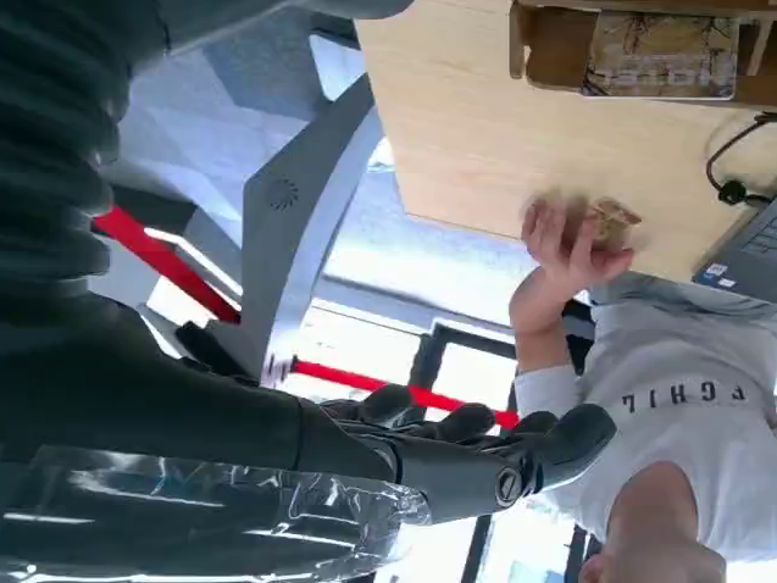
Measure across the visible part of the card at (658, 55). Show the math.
Real size: about 5.5 cm
Endpoints: (588, 53), (737, 58)
Size in pixels = sqrt((737 - 588)^2 + (58 - 53)^2) = 149 px
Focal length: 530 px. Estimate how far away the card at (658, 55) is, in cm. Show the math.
Depth = focal length * real size / size in pixels = 530 * 5.5 / 149 = 19.6 cm
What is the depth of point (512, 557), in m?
3.262
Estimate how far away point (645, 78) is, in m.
0.198
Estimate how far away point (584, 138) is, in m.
0.479
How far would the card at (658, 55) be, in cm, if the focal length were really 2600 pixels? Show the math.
Depth = focal length * real size / size in pixels = 2600 * 5.5 / 149 = 96.0 cm
